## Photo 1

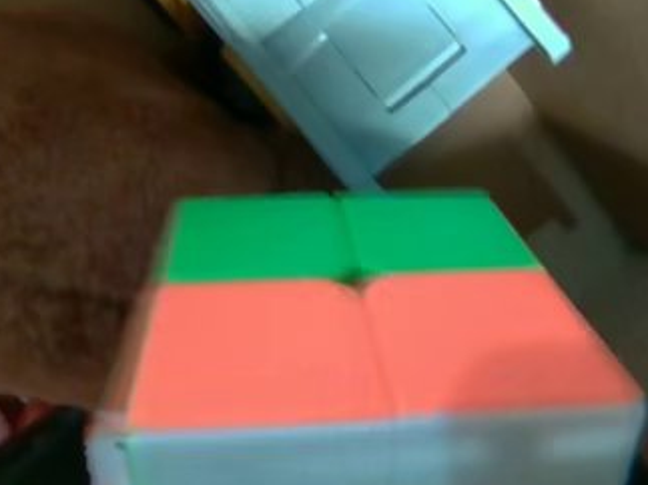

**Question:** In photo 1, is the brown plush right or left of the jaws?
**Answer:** left

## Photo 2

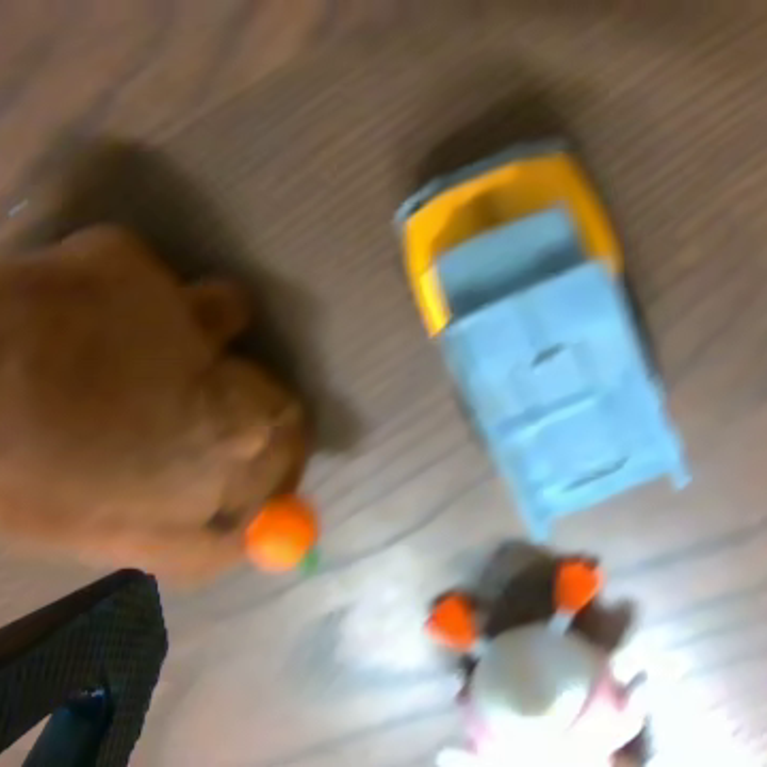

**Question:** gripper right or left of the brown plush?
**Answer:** right

